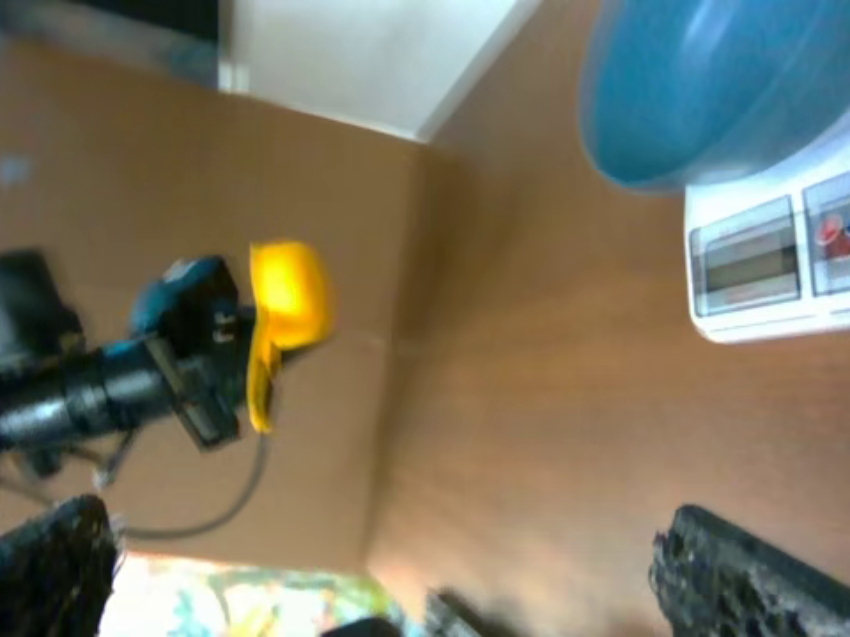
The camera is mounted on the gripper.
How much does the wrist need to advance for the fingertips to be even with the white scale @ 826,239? 198 mm
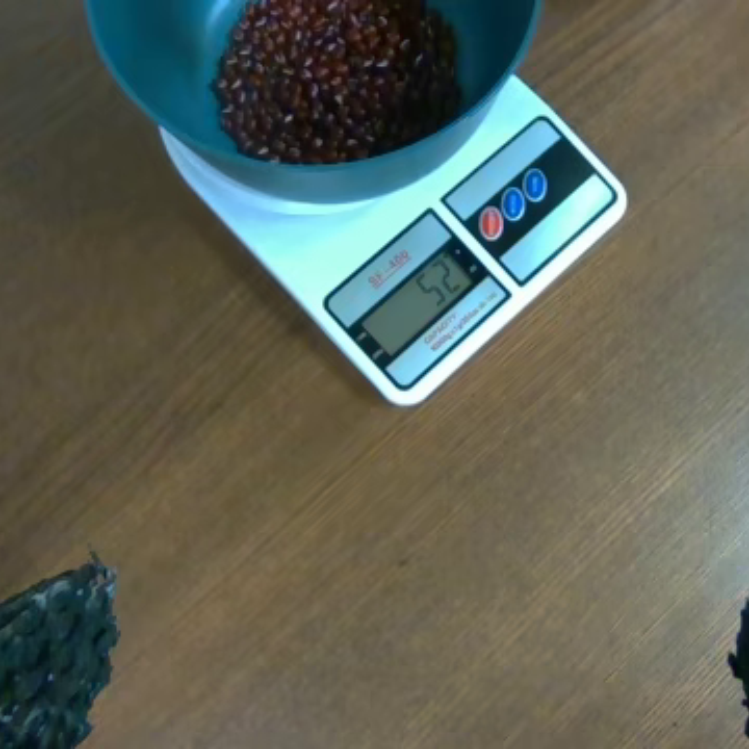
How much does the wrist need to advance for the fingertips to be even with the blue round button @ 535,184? 260 mm
